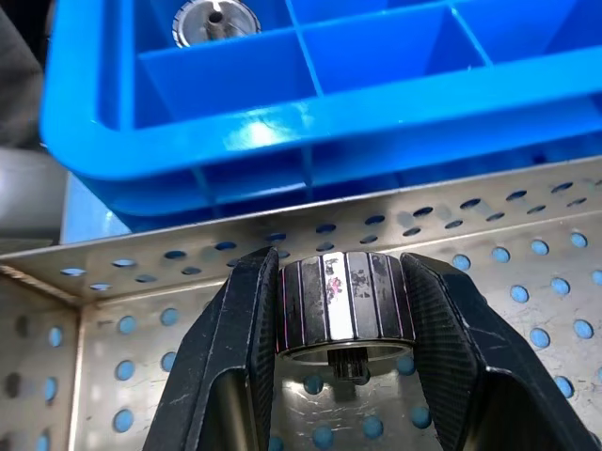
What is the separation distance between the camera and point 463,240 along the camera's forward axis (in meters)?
0.14

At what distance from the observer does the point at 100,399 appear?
0.12 m

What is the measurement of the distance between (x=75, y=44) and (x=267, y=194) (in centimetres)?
6.3

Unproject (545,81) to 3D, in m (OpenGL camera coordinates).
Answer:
(0.060, 0.036, -0.088)

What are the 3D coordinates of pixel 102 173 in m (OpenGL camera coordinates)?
(-0.042, 0.012, -0.080)

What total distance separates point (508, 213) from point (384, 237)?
0.04m

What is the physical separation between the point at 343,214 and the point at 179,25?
9.7 cm

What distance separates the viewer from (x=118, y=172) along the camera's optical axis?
8.0 cm

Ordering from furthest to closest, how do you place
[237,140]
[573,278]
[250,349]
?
[573,278] > [237,140] > [250,349]

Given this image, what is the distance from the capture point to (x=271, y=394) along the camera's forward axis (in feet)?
0.25

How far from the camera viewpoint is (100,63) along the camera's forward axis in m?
0.09

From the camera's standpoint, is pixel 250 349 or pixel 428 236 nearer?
pixel 250 349

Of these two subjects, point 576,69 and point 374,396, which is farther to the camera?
point 374,396

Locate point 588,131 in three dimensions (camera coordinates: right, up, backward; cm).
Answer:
(8.9, 3.0, -11.1)

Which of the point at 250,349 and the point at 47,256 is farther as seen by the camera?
the point at 47,256

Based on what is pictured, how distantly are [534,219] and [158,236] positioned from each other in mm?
131

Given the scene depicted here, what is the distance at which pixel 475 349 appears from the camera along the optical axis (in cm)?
6.1

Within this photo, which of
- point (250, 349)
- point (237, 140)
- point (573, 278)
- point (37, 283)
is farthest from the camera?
point (573, 278)

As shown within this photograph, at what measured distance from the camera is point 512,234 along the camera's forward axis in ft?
0.45

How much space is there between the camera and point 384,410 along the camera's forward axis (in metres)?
0.11

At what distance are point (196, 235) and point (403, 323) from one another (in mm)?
57

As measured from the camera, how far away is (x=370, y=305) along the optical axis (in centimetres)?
8.2

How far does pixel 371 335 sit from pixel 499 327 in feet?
0.08
